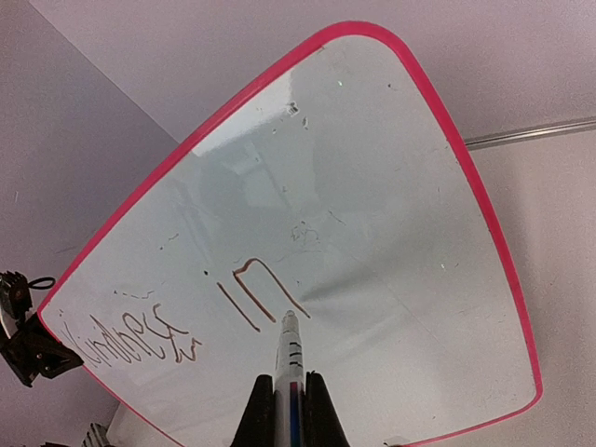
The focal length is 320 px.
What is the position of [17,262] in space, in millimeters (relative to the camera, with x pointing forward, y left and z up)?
(526, 603, -82)

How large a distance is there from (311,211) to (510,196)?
0.323 meters

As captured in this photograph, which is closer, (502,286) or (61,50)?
(502,286)

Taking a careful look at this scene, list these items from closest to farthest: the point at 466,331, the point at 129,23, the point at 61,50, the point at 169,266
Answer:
the point at 466,331
the point at 169,266
the point at 129,23
the point at 61,50

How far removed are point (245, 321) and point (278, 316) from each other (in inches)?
0.93

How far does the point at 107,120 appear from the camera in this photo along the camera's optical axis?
692mm

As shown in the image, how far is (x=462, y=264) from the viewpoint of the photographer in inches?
5.60

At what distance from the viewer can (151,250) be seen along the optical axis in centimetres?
18.3

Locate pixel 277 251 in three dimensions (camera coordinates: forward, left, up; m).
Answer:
(0.162, 0.007, -0.014)

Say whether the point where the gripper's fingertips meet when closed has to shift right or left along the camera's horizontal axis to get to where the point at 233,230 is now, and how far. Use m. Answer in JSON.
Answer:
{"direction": "left", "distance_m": 0.032}

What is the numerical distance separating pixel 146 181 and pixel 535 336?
34.0 centimetres

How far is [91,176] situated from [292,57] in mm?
727

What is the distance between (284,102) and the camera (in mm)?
128

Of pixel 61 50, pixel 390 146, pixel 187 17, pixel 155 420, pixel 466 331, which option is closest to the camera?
pixel 390 146

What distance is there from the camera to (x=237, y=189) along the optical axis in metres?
0.151

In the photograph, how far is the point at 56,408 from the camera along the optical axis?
526mm

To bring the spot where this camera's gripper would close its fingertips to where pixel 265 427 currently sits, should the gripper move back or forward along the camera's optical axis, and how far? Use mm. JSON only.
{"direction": "back", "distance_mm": 28}

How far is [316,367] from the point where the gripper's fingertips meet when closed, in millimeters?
113

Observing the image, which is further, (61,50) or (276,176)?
(61,50)

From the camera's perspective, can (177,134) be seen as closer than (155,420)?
No

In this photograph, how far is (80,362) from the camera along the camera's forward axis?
29.3 centimetres

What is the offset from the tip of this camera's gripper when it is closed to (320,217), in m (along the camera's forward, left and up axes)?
(0.055, -0.012, 0.055)

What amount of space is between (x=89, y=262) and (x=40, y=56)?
0.740 meters

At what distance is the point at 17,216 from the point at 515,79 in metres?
0.953

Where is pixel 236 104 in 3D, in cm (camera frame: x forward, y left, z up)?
(13.2, 2.4, 5.2)

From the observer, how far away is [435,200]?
0.132 meters

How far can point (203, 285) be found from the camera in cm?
18.5
